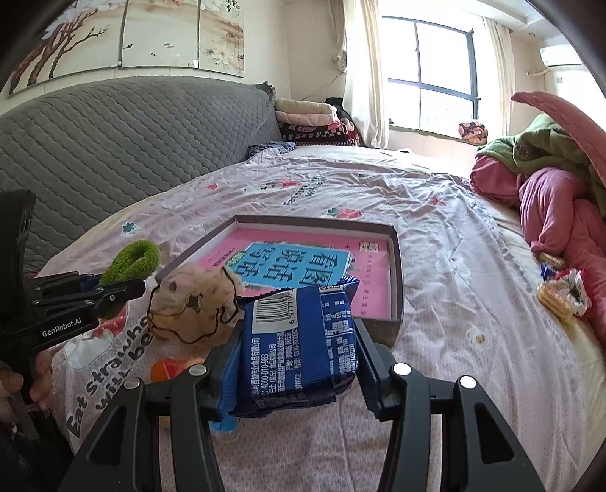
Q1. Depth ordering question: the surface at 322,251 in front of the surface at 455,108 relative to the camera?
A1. Yes

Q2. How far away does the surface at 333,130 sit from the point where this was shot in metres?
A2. Approximately 1.69 m

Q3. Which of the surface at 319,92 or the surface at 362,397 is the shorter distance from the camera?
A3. The surface at 362,397

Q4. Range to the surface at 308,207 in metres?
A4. Approximately 0.52 m

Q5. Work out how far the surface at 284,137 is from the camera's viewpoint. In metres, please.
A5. Approximately 1.79 m

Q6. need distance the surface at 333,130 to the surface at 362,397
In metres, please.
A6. Approximately 1.97 m

